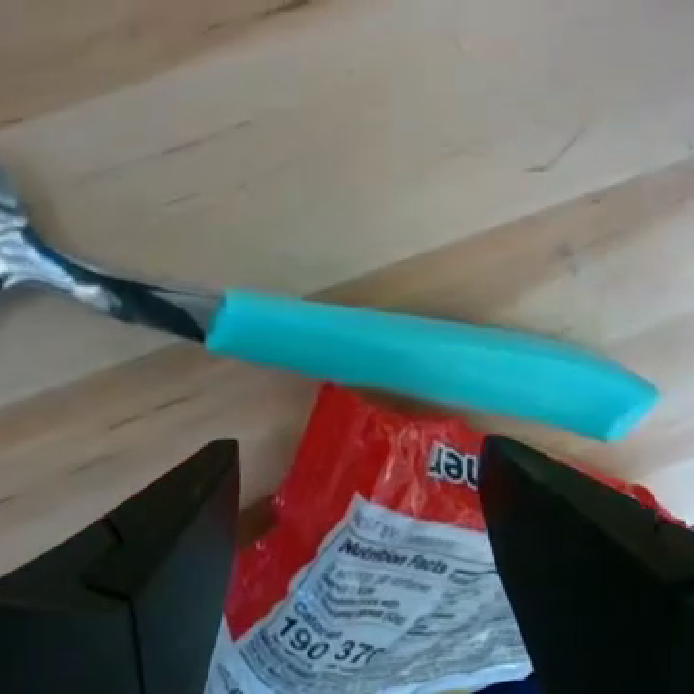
How wide does the teal handle measure? Somewhere near 0.014 metres.
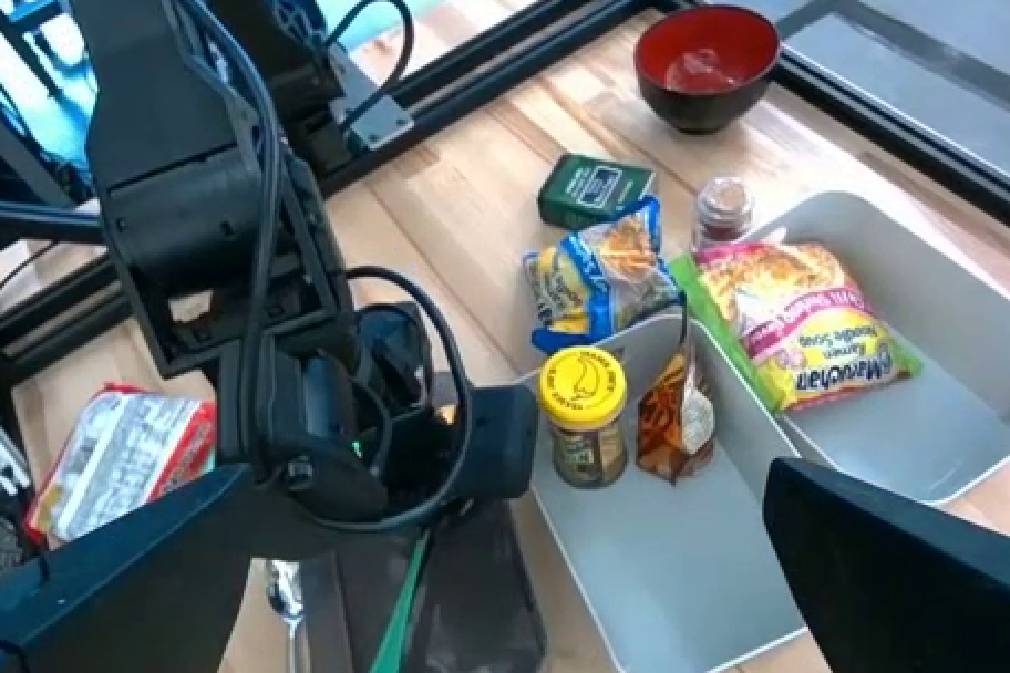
How wide does the yellow-lidded jar measure? Somewhere near 0.039 metres.
